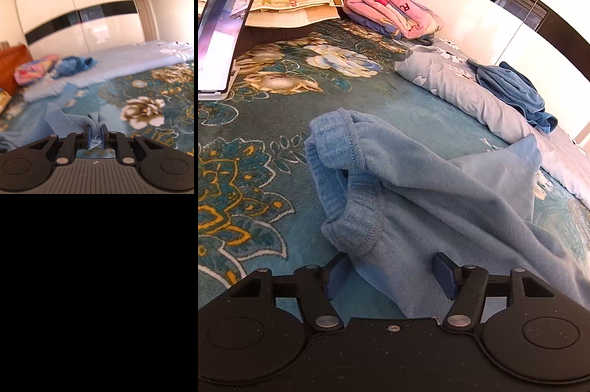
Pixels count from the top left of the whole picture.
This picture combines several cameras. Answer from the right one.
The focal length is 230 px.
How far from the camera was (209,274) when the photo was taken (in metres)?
0.11

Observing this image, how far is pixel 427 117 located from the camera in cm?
39.8

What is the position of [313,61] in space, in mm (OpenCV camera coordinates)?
(-172, -288, 395)

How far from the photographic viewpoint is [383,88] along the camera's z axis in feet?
1.35

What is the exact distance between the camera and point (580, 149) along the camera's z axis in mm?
1195

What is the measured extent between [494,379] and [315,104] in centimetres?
33.7

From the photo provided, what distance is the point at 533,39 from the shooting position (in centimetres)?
119.5

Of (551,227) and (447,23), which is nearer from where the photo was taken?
(551,227)

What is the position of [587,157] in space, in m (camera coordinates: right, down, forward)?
(1.335, -0.279, 1.115)

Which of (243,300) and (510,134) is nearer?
(243,300)

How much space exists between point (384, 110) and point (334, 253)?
0.27 metres

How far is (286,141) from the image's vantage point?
219 mm

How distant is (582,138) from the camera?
8.485 ft

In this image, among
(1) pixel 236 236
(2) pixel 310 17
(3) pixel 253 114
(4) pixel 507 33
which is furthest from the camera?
(4) pixel 507 33

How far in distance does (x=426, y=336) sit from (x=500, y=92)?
72.4 centimetres

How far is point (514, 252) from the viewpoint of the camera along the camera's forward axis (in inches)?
5.63

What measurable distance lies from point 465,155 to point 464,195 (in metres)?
0.25
